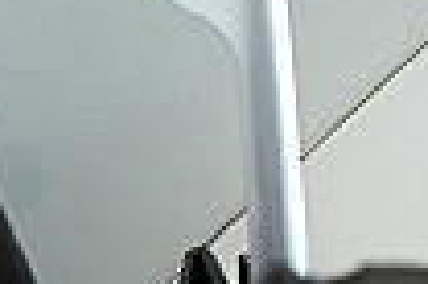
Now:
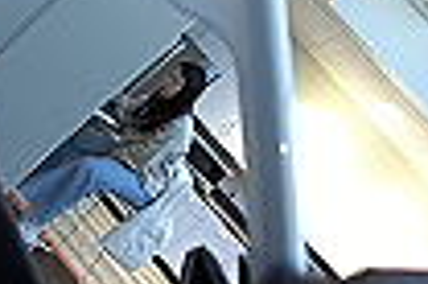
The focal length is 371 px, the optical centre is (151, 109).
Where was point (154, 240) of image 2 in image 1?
out of view
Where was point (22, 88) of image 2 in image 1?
out of view
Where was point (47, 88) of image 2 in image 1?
out of view
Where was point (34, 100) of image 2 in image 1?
out of view
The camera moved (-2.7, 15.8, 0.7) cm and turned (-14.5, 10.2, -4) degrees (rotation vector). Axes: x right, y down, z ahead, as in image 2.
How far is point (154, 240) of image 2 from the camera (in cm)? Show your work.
Same point in image 1: out of view, so can't triangulate
Depth ≈ 221.0 cm
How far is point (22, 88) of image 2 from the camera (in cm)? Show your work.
Same point in image 1: out of view, so can't triangulate
Depth ≈ 36.5 cm
